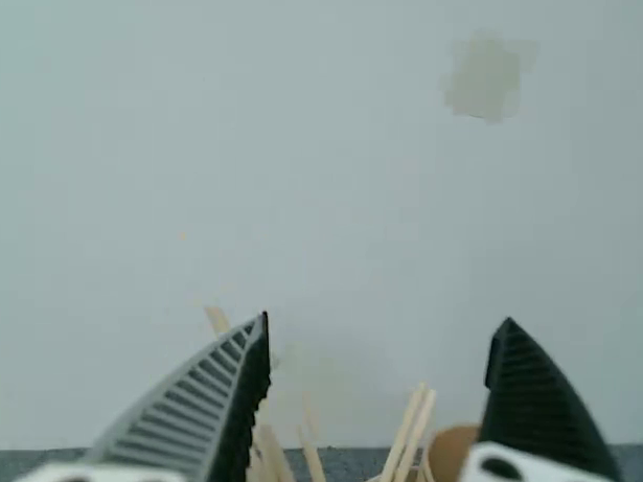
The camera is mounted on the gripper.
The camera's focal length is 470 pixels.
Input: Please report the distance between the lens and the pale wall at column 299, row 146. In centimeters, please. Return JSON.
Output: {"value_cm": 37.2}
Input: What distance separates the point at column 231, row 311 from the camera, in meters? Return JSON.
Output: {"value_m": 0.422}
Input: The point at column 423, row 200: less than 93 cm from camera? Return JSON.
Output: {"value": true}
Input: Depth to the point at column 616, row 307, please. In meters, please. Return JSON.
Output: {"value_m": 0.452}
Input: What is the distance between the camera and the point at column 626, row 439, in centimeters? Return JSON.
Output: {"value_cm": 52.7}
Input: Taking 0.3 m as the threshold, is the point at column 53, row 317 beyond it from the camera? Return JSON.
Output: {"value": true}
